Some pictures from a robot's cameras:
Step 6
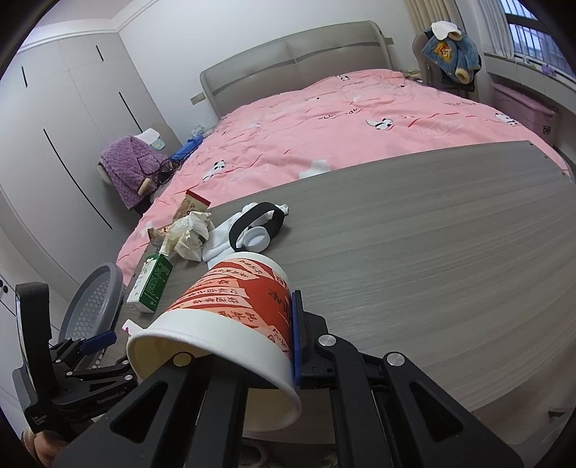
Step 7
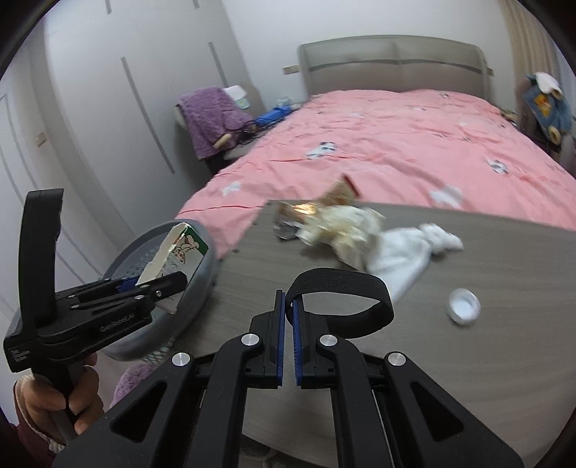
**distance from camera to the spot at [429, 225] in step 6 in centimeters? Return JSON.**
{"estimate_cm": 18.3}

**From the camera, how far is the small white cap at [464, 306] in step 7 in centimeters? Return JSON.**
{"estimate_cm": 14.9}

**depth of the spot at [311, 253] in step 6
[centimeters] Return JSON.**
{"estimate_cm": 21.5}

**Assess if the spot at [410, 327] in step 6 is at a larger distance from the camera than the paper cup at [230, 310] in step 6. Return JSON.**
{"estimate": true}

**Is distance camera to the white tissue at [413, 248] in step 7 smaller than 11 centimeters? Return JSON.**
{"estimate": false}

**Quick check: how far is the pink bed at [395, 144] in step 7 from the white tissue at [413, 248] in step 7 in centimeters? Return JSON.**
{"estimate_cm": 50.5}

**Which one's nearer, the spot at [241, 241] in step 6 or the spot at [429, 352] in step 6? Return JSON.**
{"estimate": "spot at [429, 352] in step 6"}

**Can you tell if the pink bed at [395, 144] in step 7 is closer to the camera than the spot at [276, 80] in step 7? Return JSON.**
{"estimate": true}

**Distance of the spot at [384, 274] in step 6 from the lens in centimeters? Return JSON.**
{"estimate_cm": 17.0}

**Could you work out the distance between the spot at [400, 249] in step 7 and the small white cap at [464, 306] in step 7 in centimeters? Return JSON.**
{"estimate_cm": 9.4}

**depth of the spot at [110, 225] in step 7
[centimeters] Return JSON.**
{"estimate_cm": 116.2}

